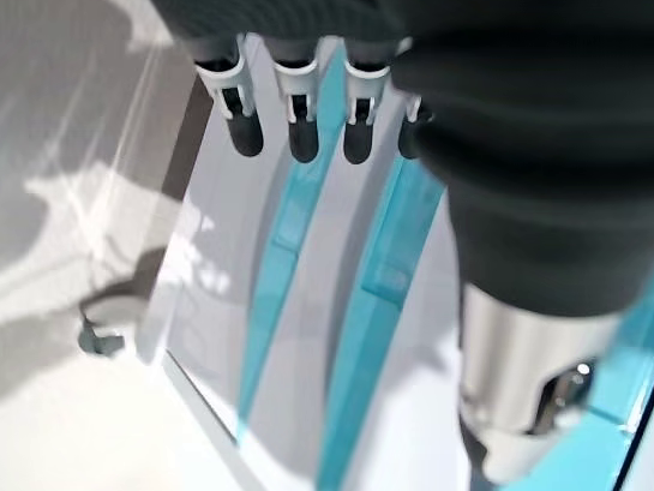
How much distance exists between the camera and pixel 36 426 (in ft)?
1.796

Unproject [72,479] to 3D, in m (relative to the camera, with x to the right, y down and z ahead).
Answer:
(-0.428, 0.395, 0.592)

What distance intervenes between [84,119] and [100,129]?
2.0cm

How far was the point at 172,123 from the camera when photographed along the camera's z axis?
58.5 cm

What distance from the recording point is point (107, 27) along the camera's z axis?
526 mm

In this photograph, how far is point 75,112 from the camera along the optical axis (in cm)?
51.6

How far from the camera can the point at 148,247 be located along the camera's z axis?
0.596m

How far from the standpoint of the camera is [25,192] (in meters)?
0.498

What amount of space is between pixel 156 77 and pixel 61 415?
0.539 metres

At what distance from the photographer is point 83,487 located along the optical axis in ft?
1.983

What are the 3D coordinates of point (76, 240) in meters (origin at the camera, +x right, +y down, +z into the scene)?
(-0.360, -0.005, 0.538)

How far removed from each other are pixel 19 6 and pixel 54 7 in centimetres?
3.6

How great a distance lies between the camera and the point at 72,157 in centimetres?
52.1

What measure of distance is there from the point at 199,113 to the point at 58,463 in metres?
0.610

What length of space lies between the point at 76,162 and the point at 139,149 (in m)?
0.084

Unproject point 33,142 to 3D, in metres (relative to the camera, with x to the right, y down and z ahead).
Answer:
(-0.377, -0.130, 0.495)

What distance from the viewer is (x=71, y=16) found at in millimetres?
503

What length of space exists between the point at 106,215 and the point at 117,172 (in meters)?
0.065
